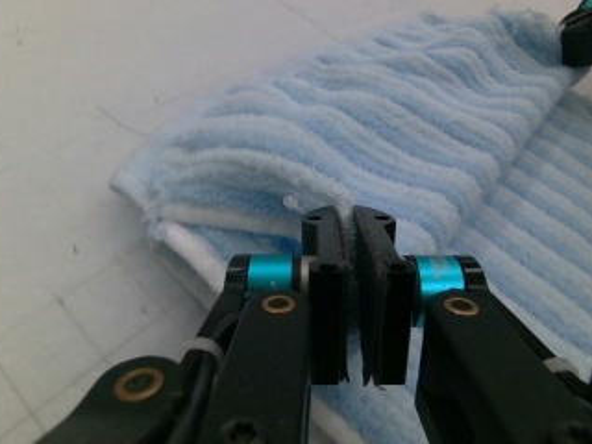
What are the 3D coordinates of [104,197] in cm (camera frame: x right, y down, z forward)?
(-6.9, -0.9, 14.5)

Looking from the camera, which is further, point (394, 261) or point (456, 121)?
point (456, 121)

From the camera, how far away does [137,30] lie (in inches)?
8.42

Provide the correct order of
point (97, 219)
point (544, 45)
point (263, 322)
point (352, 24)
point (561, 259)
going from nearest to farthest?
1. point (263, 322)
2. point (97, 219)
3. point (561, 259)
4. point (544, 45)
5. point (352, 24)

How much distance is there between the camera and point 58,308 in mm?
119

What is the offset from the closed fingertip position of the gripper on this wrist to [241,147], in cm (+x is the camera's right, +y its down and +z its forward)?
(-2.9, -3.0, 0.8)

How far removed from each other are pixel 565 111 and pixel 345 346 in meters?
0.244

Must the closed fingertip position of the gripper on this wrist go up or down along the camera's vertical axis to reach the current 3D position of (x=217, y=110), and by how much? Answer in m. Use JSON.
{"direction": "up", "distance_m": 0.047}

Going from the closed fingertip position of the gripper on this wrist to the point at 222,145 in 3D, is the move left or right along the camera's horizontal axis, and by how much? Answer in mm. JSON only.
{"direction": "left", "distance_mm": 35}

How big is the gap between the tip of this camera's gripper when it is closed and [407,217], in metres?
0.031

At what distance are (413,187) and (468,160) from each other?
0.036 meters

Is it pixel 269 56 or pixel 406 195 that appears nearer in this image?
pixel 406 195

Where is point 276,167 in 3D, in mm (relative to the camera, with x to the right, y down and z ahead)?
(-5, -15, 113)

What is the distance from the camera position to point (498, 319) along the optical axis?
66 millimetres

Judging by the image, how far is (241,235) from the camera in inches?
4.67

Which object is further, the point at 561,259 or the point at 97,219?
the point at 561,259

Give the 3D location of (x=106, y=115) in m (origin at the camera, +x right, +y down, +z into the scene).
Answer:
(-0.080, -0.045, 0.171)

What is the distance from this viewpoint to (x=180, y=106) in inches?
7.20

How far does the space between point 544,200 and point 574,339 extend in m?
0.072

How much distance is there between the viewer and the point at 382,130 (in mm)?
162

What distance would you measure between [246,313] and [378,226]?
40 millimetres

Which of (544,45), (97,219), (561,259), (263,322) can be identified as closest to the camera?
(263,322)

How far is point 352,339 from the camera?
0.304 feet

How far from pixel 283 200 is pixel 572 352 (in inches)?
4.48

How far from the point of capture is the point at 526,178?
0.196 metres

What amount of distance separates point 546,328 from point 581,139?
0.142m

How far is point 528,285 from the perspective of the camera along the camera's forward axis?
15.6cm
